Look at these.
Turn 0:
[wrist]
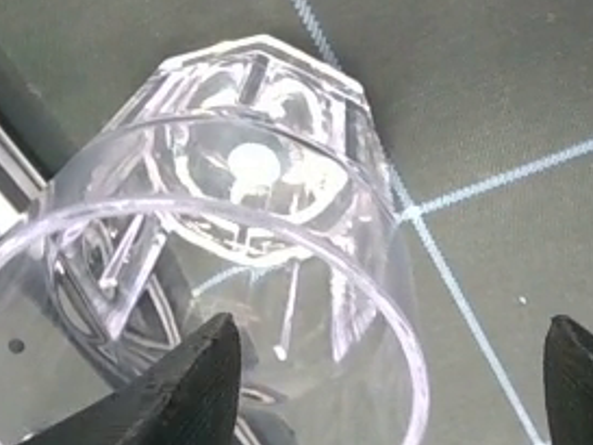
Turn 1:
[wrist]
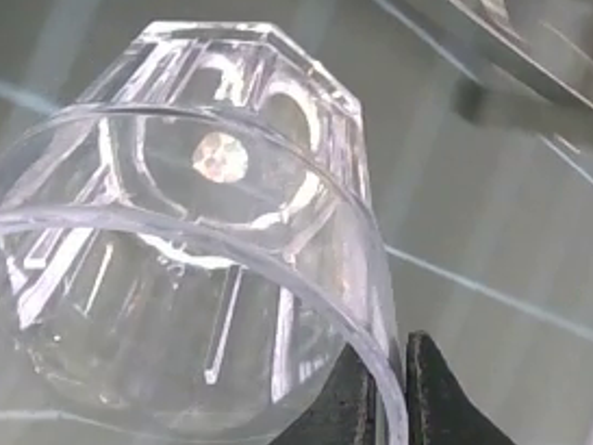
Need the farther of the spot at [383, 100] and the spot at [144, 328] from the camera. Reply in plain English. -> The spot at [383, 100] is the farther one.
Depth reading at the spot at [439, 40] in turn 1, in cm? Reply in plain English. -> 44.9 centimetres from the camera.
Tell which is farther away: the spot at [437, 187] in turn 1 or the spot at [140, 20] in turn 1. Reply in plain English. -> I'd go with the spot at [437, 187] in turn 1.
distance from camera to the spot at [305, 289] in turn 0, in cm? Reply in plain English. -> Roughly 24.4 centimetres from the viewpoint.
